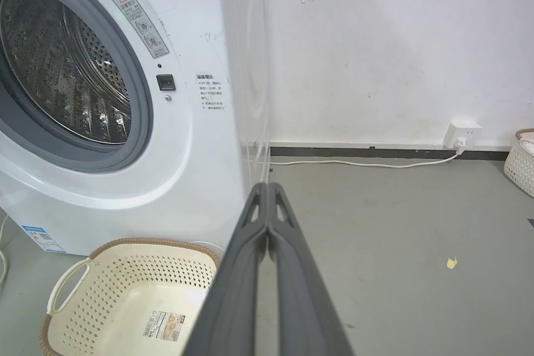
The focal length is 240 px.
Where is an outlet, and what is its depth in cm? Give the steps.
Pixel: (463, 129)
Opposite edges: (446, 133), (480, 134)
Size in the image = sqrt((480 - 446)^2 + (134 - 133)^2) = 34 px
True size: about 11.4 cm
Depth = focal length * true size / size in the image = 240 * 11.4 / 34 = 80.5 cm
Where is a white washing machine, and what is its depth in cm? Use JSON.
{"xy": [110, 88], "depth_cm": 61.8}
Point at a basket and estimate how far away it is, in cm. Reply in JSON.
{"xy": [127, 312], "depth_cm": 54.6}
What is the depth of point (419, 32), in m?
0.68
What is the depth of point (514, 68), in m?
0.71
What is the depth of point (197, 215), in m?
0.47
